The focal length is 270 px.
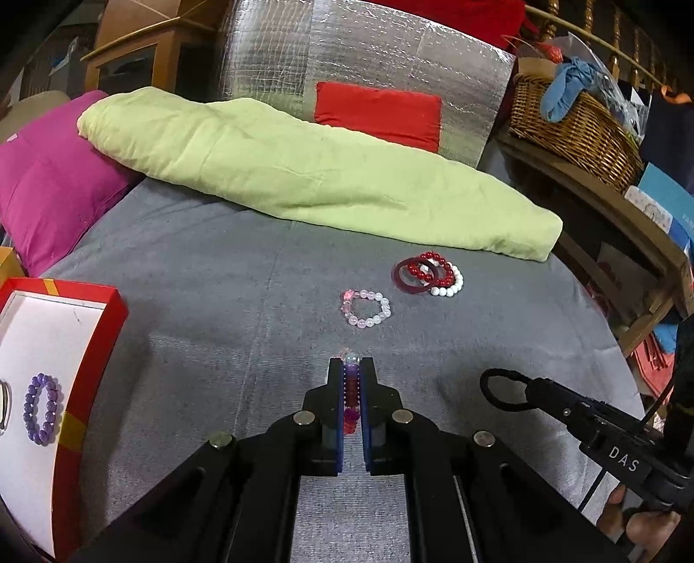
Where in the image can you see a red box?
(100, 329)

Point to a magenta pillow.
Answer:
(52, 181)

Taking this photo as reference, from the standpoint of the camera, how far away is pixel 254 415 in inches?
6.21

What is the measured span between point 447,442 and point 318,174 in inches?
12.77

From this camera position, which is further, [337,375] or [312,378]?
[312,378]

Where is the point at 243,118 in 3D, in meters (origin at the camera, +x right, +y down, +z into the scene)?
(-0.197, -0.345, 0.400)

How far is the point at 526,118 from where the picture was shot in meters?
0.500

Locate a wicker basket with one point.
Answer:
[572,125]

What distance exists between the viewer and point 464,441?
70 millimetres

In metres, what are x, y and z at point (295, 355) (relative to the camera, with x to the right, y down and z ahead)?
(-0.040, 0.045, 0.201)

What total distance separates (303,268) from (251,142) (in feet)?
0.608

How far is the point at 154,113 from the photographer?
0.227m

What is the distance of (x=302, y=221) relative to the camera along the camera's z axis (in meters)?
0.350

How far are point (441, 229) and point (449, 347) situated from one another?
209 millimetres

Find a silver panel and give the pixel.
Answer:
(369, 56)

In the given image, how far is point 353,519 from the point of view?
4.62 inches

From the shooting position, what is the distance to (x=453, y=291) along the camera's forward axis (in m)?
0.287

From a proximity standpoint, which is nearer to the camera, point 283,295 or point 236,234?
point 283,295

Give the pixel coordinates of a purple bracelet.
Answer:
(40, 409)

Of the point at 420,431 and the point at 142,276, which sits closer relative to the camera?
the point at 420,431

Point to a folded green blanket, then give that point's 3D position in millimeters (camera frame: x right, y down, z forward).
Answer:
[304,173], at (-53, -156, 308)

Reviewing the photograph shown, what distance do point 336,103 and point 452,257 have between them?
2.134 feet

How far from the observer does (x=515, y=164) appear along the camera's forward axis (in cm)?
80.8
